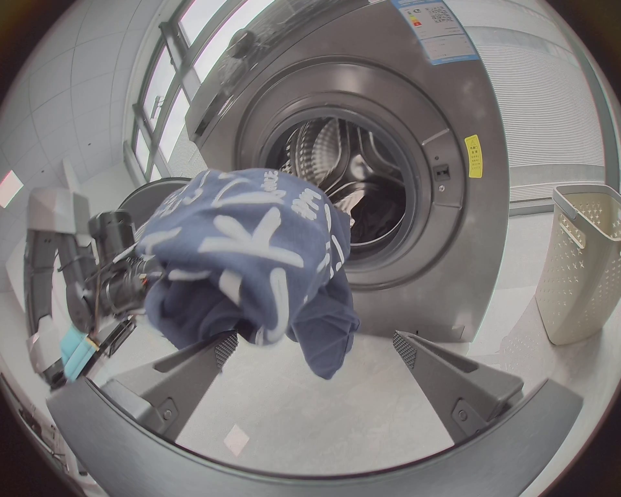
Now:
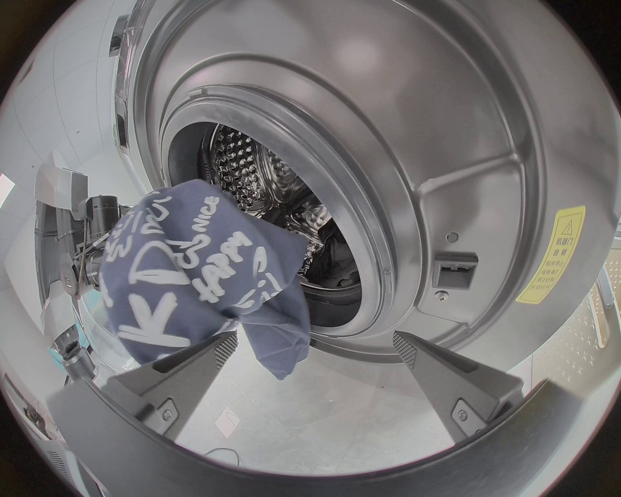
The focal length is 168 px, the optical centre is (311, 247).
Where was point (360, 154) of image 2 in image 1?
[404, 136]
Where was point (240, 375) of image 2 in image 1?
[271, 363]
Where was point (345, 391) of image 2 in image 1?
[380, 356]
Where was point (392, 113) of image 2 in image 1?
[413, 124]
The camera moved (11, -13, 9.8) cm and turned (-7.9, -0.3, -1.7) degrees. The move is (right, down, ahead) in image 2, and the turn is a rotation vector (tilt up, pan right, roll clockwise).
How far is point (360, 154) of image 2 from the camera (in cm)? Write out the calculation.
Same point in image 1: (404, 136)
Lens distortion: too large to triangulate
Depth: about 6.1 cm
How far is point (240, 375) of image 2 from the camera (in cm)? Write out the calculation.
Same point in image 1: (271, 363)
Lens distortion: too large to triangulate
Depth: about 52.4 cm
